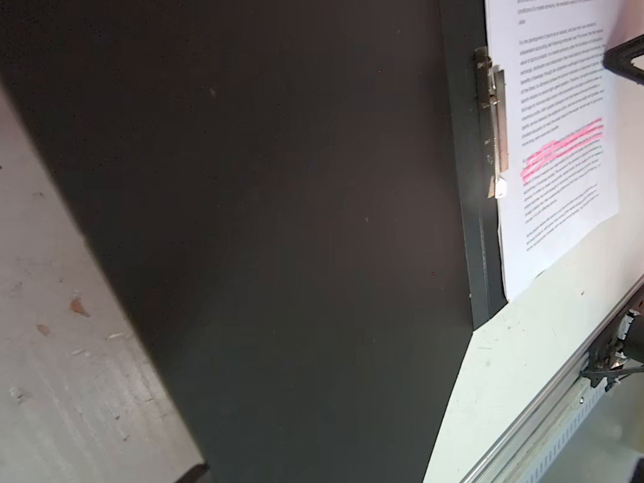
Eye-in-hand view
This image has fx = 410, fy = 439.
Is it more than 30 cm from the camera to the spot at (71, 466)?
No
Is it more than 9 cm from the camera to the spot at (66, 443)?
Yes
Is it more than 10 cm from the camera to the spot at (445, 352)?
Yes
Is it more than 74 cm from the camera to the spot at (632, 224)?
No
